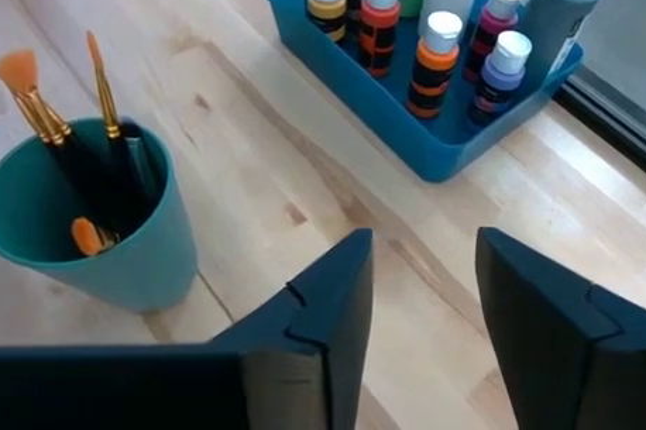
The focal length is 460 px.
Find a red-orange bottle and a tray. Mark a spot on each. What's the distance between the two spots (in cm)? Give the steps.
Red-orange bottle: pixel (439, 44), depth ≈ 36.0 cm
Tray: pixel (436, 143), depth ≈ 33.7 cm
Difference across the image ≈ 7.9 cm
Depth difference = 36.0 − 33.7 = 2.3 cm
Straight-line distance = √(difference across the image² + depth difference²) = √(7.9² + 2.3²) = 8.2 cm
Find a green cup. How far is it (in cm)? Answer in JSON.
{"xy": [137, 275], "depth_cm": 24.3}
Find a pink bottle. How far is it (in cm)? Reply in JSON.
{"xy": [498, 19], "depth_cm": 40.1}
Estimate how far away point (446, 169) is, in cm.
37.1
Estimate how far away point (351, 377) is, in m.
0.08
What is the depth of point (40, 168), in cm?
24.1
